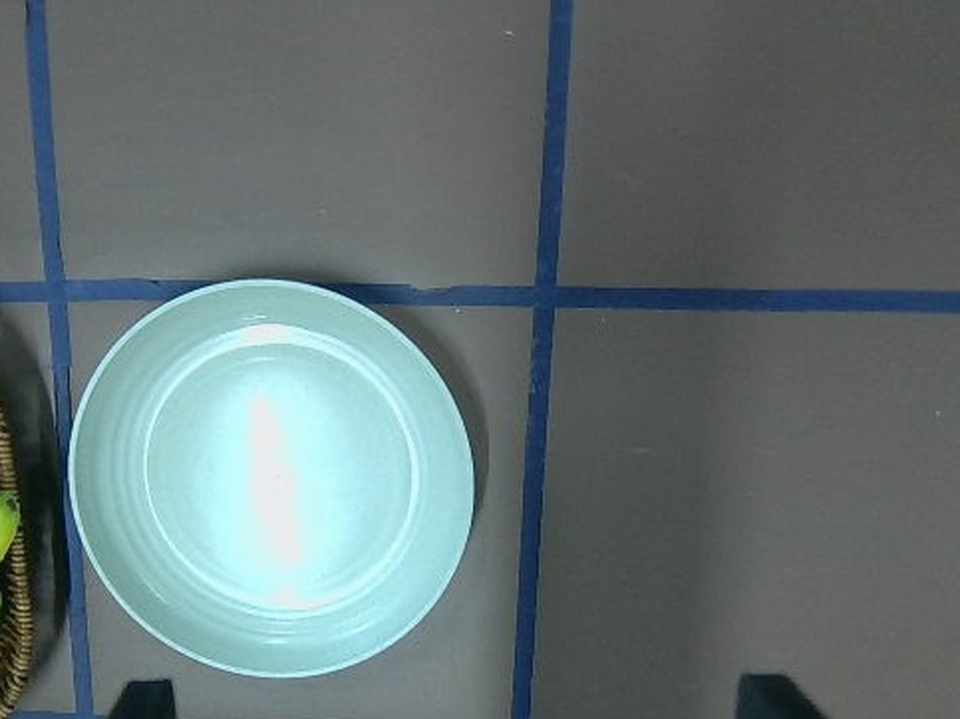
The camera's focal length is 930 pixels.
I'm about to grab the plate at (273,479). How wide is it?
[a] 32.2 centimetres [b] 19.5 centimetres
b
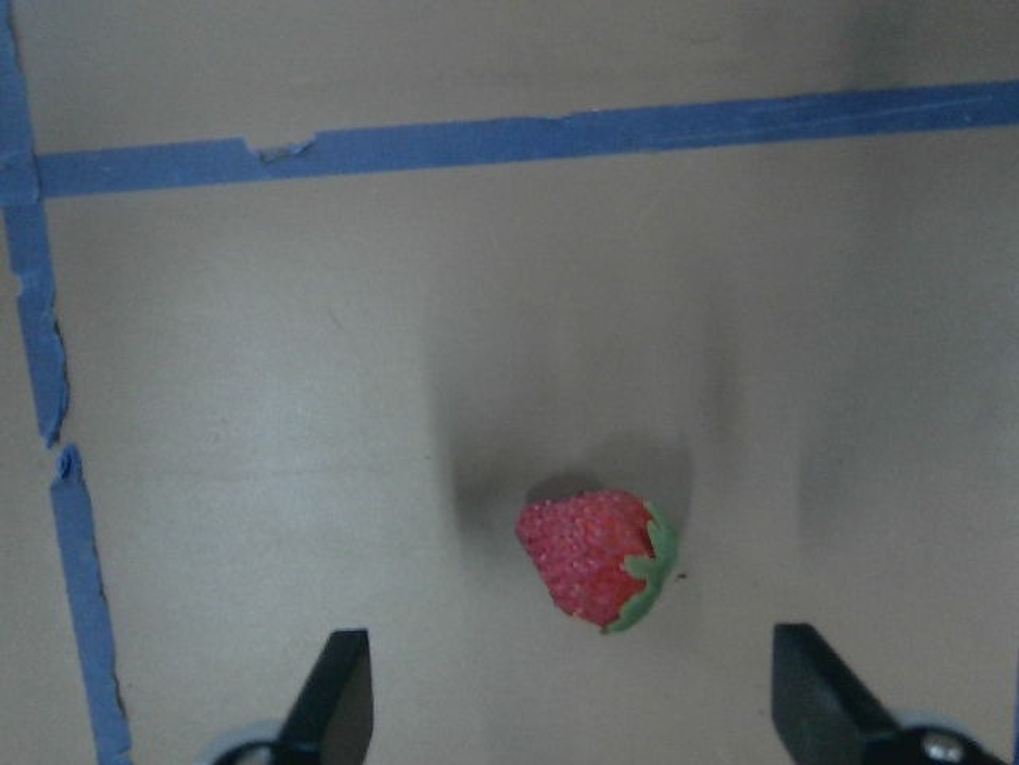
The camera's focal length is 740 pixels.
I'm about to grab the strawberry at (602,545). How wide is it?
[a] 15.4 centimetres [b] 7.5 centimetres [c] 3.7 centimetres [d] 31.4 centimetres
c
